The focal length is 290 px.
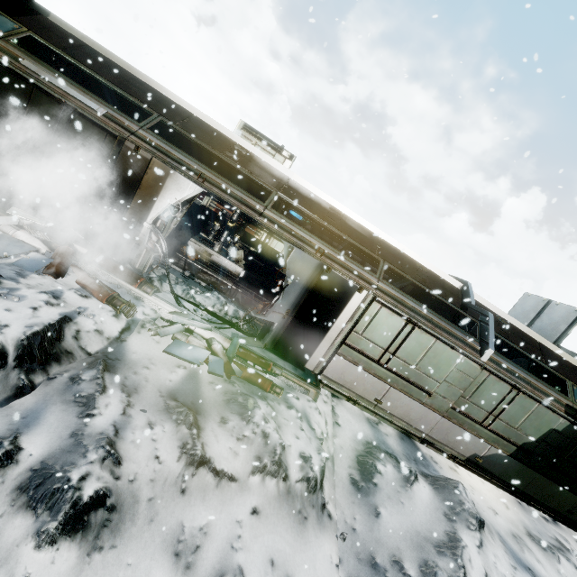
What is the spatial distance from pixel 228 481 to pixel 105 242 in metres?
6.34

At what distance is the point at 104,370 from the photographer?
4.38 meters

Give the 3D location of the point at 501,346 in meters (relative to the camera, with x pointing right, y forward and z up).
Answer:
(10.94, 14.80, -2.98)

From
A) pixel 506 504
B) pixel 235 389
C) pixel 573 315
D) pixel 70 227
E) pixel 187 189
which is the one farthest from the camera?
pixel 573 315

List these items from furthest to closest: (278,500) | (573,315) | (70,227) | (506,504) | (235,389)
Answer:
1. (573,315)
2. (506,504)
3. (70,227)
4. (235,389)
5. (278,500)

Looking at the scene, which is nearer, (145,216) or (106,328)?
(106,328)

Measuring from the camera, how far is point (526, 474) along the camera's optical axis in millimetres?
8562

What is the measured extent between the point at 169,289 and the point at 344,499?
608 cm

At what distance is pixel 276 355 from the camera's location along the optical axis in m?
7.64

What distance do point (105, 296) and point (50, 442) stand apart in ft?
9.91

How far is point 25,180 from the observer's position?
22.4ft

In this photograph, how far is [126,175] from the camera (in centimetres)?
698

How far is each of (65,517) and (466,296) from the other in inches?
439

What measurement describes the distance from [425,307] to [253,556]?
6.83 m

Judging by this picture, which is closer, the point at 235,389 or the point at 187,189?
the point at 235,389

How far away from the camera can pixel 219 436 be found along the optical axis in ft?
14.7

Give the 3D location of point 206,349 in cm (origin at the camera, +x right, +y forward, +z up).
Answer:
(-176, 616, -130)

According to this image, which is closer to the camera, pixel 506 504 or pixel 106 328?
pixel 106 328

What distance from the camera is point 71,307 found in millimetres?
5070

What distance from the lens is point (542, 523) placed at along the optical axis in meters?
8.33

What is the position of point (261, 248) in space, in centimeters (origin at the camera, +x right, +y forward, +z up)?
(-143, 1554, 216)

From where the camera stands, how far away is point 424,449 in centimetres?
821

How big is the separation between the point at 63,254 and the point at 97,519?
5.18m
